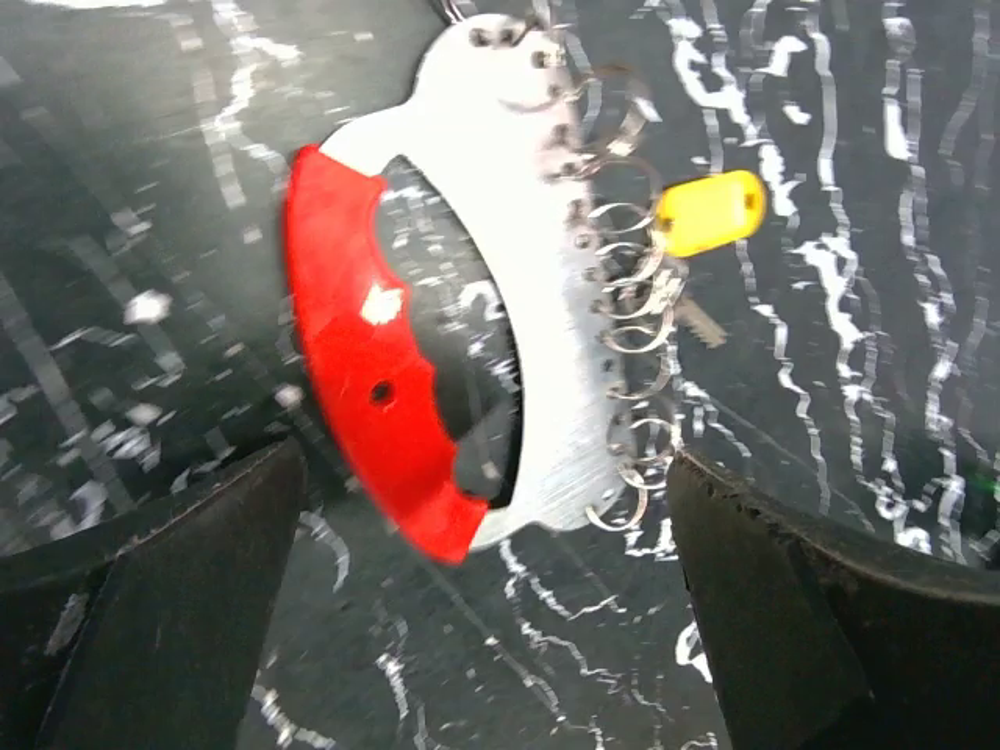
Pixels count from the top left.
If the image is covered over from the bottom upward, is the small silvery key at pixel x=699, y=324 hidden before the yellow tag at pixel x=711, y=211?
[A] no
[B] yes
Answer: B
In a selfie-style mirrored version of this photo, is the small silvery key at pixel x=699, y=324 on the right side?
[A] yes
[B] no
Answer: B
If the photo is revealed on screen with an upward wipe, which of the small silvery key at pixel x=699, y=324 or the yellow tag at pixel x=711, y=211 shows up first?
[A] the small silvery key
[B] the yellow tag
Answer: A
